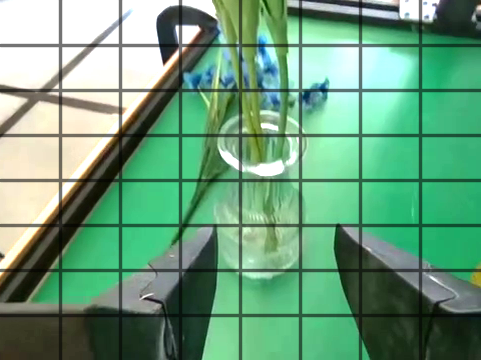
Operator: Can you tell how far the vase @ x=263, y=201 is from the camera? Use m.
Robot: 0.203
